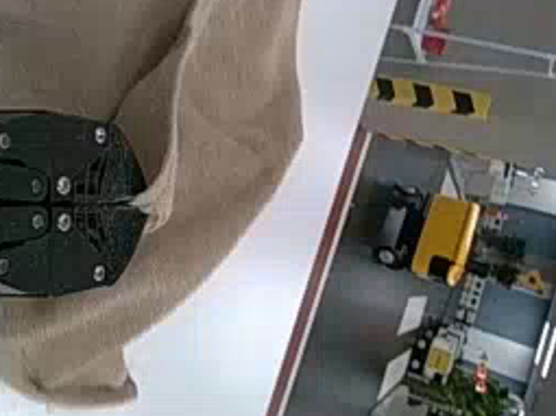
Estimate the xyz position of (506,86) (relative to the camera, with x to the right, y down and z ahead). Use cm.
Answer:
(102.7, -54.8, 204.8)

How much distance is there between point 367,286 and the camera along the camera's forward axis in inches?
172.06

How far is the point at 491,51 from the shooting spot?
2.084m

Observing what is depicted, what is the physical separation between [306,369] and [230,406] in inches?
120.62

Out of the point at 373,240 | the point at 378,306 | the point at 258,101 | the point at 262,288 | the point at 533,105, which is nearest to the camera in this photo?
the point at 258,101

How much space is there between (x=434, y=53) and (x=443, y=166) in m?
4.253

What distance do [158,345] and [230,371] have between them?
0.147 metres

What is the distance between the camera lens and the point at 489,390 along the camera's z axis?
8750 mm

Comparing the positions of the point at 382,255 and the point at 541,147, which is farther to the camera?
the point at 382,255

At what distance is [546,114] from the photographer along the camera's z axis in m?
1.958

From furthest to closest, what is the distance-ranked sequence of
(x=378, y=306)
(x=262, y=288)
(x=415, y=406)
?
1. (x=415, y=406)
2. (x=378, y=306)
3. (x=262, y=288)

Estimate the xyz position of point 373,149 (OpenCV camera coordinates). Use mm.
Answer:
(715, -438, 3473)

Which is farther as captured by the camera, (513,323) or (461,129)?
(513,323)

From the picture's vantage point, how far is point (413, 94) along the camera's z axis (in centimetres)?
223.6

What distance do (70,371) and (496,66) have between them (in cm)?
221.1

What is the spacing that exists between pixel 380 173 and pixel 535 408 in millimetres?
10804

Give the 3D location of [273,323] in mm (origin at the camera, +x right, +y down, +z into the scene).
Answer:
(-4, 142, 588)

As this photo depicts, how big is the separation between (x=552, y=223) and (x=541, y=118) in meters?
12.741

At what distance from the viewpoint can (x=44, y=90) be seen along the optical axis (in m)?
0.255

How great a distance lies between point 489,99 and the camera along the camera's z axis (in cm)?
205.7

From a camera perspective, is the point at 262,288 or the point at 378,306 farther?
the point at 378,306

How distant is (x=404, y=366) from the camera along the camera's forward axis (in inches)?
310.42

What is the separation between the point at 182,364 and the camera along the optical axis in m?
0.438
